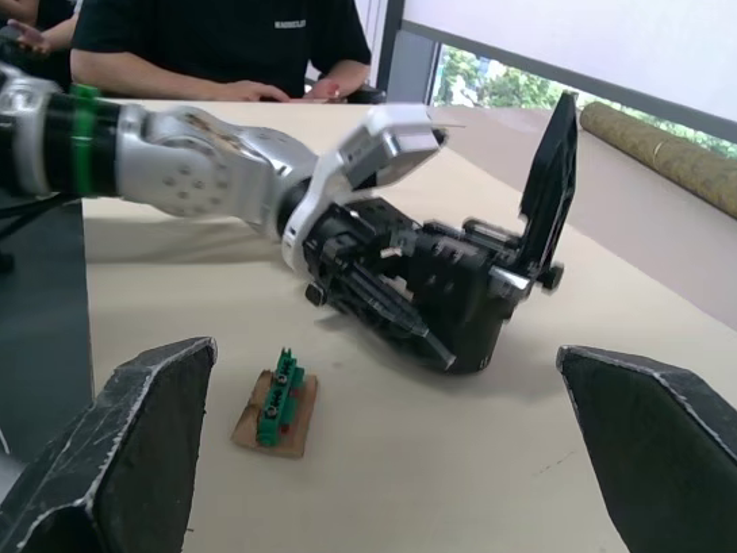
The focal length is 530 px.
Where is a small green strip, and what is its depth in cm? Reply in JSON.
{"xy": [84, 96], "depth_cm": 29.9}
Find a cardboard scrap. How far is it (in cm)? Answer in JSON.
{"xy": [292, 442], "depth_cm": 22.3}
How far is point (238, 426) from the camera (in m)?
0.23
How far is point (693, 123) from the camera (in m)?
0.79
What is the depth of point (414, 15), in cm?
129.7
